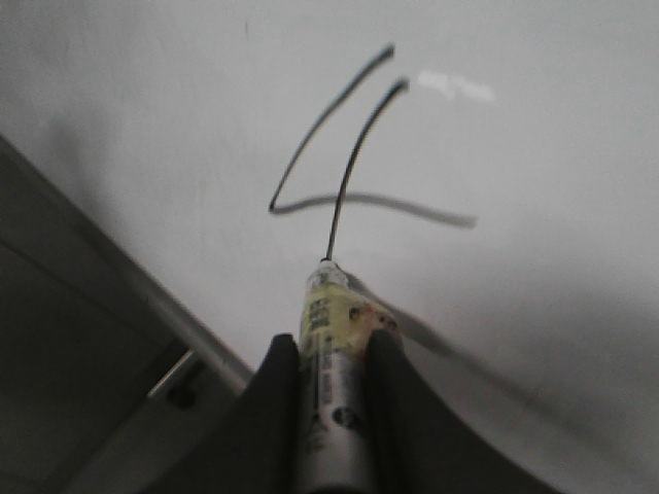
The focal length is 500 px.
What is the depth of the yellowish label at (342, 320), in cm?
12.6
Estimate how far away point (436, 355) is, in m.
0.170
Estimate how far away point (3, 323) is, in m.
0.936
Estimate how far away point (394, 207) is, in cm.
17.1
